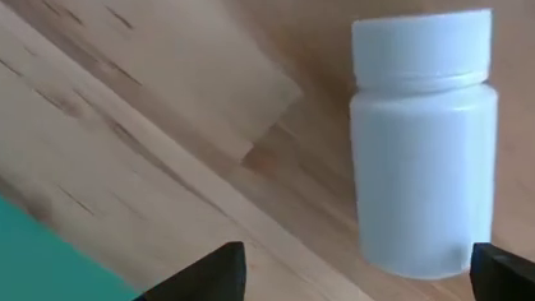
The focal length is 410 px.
Question: Would the test x < width / 2 evaluate to true for the white cap near (413, 47)?
Answer: No.

Question: Which of the white cap near (413, 47) or the bottle near (424, 102) could be photographed in full against the smaller backdrop?
Answer: The white cap.

Question: Would the bottle near (424, 102) slide through a gap that the white cap near (413, 47) only barely fits through?
Answer: No.

